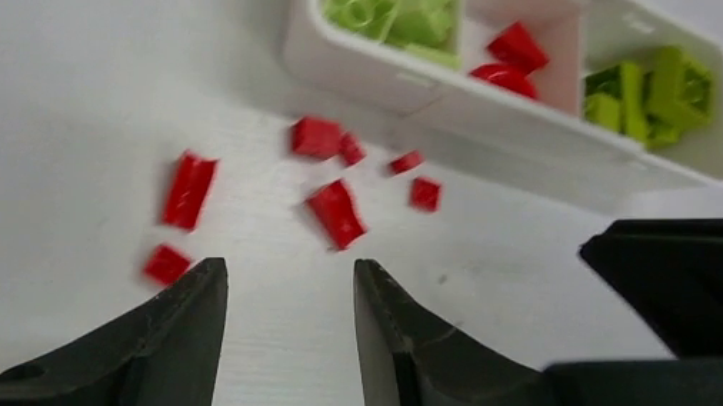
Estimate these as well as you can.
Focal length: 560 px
If a scanner bar swept this photo starting at its right side, which would it pass over sooner, the green block located at (682,86) or the red two-stud brick located at (167,263)?
Answer: the green block
Turned upside down, would this picture show the green block located at (682,86) on the gripper's right?
Answer: no
Suppose a robot drags the red two-stud brick located at (167,263) a little to the right. Relative to the image, is that toward the centre or away from the centre?
Answer: toward the centre
